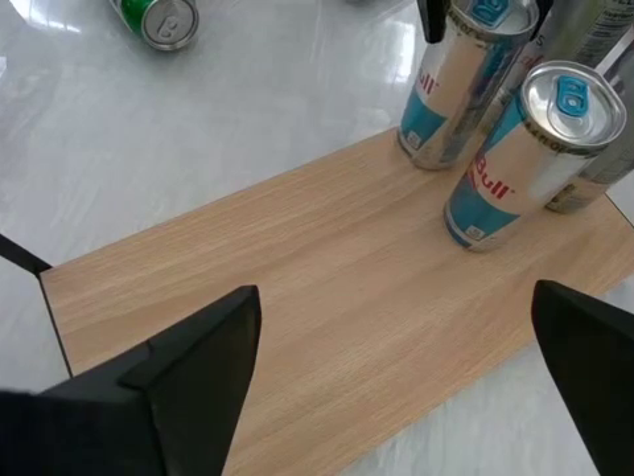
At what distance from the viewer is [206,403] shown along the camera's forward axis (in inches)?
2.97

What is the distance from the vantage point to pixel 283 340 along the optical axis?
0.274 m

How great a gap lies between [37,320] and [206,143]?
7.27 inches

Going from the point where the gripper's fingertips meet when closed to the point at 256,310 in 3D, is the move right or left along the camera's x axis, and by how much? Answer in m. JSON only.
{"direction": "left", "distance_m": 0.034}

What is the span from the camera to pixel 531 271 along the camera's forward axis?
29.8 centimetres

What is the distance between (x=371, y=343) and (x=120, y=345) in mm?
153

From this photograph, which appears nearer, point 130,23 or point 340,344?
point 340,344

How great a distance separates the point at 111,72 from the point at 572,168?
15.54 inches

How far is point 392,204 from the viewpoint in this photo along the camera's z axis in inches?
12.47

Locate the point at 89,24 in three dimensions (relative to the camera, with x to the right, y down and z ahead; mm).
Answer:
(-219, -206, 434)

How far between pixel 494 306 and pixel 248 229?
0.178 m

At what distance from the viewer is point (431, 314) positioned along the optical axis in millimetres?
284

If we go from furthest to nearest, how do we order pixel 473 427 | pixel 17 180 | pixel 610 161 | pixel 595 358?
pixel 17 180
pixel 473 427
pixel 610 161
pixel 595 358

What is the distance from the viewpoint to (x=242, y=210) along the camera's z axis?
1.013ft

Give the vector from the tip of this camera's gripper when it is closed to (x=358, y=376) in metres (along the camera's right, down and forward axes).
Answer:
(0.006, 0.067, 0.159)

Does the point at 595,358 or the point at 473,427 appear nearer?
the point at 595,358

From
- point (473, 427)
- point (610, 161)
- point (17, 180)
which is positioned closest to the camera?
point (610, 161)

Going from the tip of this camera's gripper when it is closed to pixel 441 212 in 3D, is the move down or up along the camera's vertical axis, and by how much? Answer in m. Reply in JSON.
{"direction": "up", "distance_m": 0.038}

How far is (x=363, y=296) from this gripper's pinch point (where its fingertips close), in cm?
18.1

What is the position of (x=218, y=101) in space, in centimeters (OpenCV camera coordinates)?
(-8.9, -12.6, 40.4)

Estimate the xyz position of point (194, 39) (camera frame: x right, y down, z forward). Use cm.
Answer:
(-11.9, -19.6, 43.4)

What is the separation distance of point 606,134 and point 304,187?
19.4cm

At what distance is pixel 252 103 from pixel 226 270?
0.607ft

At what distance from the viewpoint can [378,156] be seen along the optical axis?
13.12 inches

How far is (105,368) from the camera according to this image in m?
0.066

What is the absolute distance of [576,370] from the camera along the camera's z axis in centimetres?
8.6
